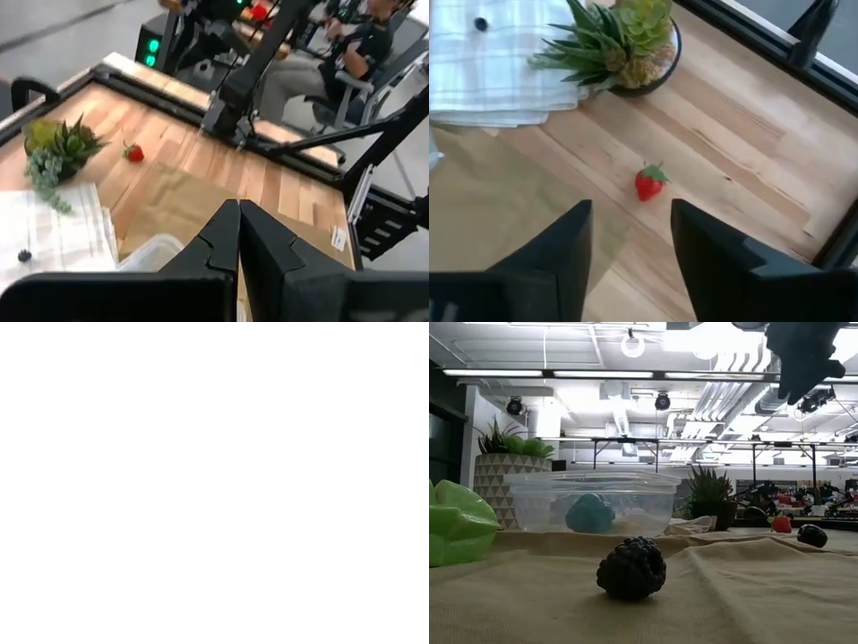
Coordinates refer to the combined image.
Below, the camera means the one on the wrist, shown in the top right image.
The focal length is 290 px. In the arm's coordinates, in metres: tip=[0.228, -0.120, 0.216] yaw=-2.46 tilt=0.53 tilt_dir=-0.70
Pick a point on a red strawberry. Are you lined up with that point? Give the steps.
Red strawberry: at (649, 184)
Going straight down, the gripper lands at: (639, 210)
Error right in the image ≈ 0.011 m
Error up in the image ≈ 0.028 m
Image right, in the arm's axes = (cos(yaw), sin(yaw)) = (cos(-2.46), sin(-2.46)) = (-0.777, -0.630)
Image up, in the arm's axes = (-sin(yaw), cos(yaw)) = (0.630, -0.777)
Move = error right × image right + error up × image up = 0.011 × (-0.777, -0.630) + 0.028 × (0.630, -0.777) = (0.009, -0.029) m
Goal = tip + move = (0.228, -0.120) + (0.009, -0.029) = (0.237, -0.149) m
Length of the move = √(0.009² + (-0.029)²) = 0.030 m
Lined up (within 0.02 m)? 0.030 ≥ 0.02, so no
